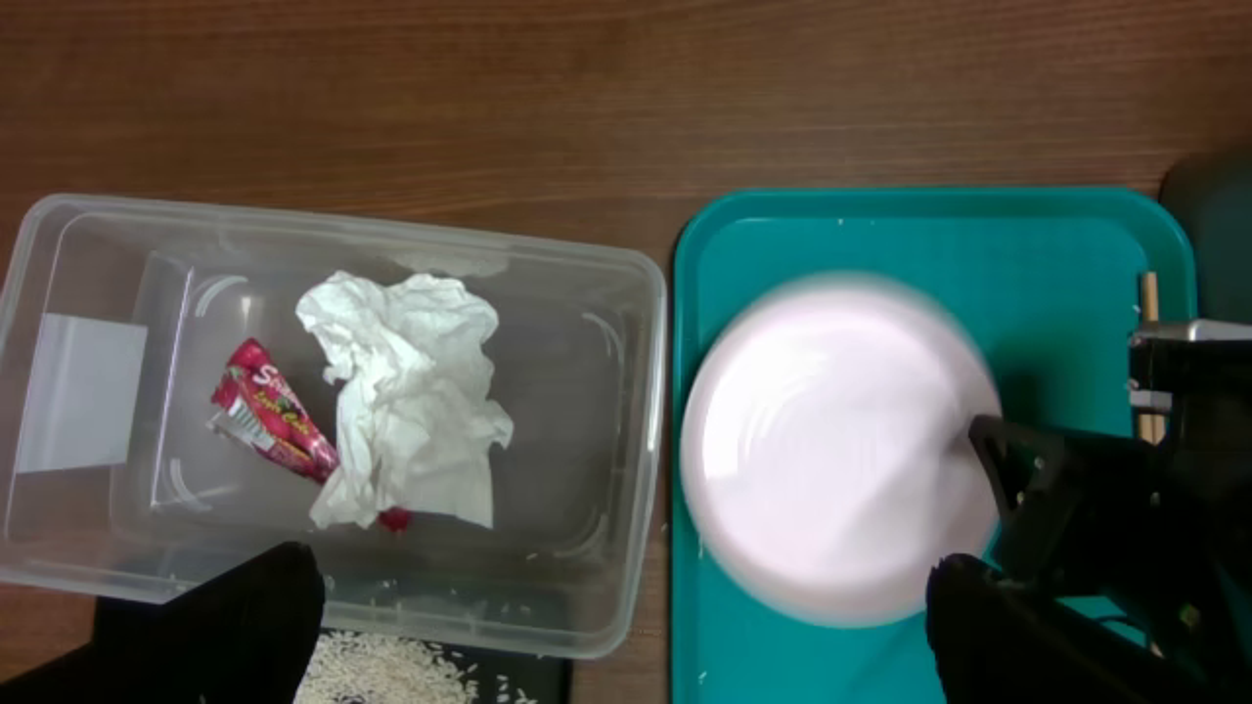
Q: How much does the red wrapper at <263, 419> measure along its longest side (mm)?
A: Roughly 73mm.
